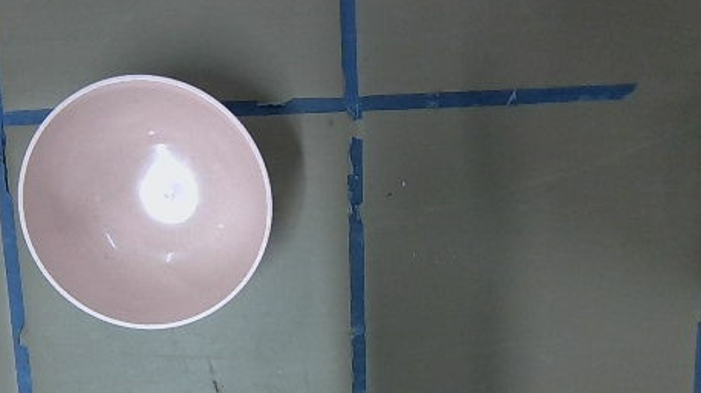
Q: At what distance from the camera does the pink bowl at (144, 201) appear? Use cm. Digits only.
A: 47.7
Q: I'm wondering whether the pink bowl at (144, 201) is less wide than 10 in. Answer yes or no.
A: yes
